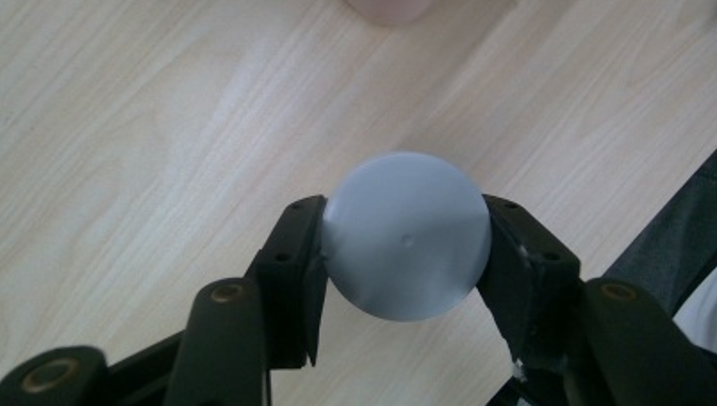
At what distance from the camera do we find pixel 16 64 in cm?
18.5

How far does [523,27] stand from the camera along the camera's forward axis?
20.6 centimetres

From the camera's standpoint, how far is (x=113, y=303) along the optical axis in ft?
0.68

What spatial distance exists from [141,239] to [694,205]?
402mm

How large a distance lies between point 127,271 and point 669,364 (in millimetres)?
225

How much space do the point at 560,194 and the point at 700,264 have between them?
18.4 centimetres

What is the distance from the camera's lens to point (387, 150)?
0.21m

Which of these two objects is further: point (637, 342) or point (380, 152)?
point (380, 152)

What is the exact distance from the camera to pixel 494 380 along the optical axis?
0.787ft

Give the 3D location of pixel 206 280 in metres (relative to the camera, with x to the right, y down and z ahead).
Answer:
(-0.082, 0.042, 0.210)

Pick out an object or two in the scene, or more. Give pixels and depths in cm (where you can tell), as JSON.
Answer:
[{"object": "grey cylinder", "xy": [405, 234], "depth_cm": 9.0}, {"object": "pink box", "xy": [387, 2]}]

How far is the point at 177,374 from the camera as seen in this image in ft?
0.17

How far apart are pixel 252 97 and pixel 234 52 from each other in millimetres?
23

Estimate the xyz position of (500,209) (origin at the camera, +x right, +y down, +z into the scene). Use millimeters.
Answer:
(35, 2, 94)

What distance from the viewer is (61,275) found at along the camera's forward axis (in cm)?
20.2

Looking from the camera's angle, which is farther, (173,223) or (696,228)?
(696,228)

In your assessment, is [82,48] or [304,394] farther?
[304,394]

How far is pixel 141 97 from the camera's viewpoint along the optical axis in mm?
193
